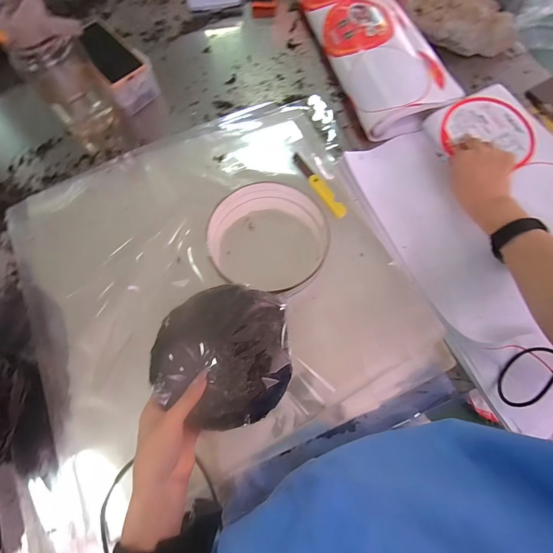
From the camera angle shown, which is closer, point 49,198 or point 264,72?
point 49,198

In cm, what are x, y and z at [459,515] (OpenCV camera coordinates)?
(12.6, 16.3, 20.9)

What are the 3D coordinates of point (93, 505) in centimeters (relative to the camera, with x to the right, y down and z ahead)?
(-23.3, 29.2, 38.8)

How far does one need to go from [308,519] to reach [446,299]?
37.0 cm

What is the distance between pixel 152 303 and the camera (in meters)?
0.471

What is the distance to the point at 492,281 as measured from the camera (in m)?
0.447

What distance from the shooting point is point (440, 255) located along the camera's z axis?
48.2 centimetres

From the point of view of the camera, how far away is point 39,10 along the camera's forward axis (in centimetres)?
42.8

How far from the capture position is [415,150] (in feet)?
1.798

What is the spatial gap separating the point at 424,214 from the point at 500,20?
469 mm

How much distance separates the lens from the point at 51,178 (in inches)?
22.11

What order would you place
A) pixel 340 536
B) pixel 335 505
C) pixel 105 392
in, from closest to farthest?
1. pixel 340 536
2. pixel 335 505
3. pixel 105 392

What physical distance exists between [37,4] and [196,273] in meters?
0.433

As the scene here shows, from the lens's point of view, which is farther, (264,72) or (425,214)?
(264,72)

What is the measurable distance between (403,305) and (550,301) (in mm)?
174

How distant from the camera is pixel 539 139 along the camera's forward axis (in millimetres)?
546

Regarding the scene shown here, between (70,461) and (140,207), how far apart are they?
379 mm

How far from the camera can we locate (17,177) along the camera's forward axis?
22.07 inches

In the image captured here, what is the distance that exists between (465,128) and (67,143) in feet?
2.429

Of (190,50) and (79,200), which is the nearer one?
(79,200)

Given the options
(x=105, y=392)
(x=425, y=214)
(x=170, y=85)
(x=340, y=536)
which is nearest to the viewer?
(x=340, y=536)

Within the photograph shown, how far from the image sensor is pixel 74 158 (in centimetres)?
57.2

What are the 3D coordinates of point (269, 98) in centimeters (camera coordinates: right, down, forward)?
(-1.3, -36.3, 62.2)
